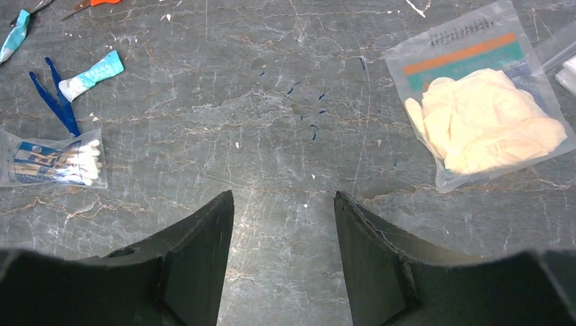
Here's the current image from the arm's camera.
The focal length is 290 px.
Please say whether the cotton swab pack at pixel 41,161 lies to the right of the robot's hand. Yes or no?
No.
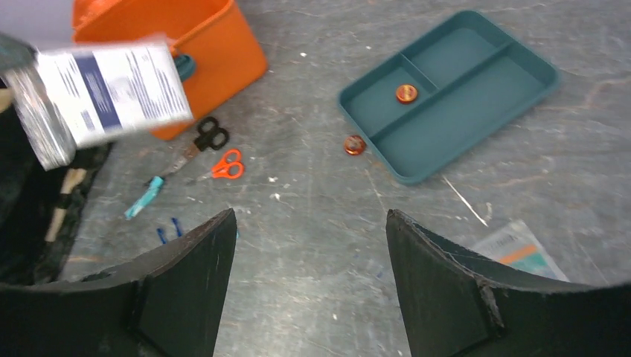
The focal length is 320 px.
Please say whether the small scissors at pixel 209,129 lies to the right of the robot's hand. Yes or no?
No.
